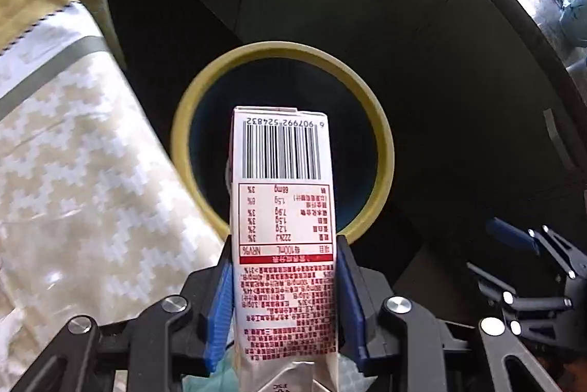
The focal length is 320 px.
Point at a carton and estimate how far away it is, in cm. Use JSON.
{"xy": [282, 242], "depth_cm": 10.1}
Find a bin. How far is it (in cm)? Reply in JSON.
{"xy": [282, 57], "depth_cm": 34.0}
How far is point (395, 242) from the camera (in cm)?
100.5
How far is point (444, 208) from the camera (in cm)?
78.8
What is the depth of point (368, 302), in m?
0.08
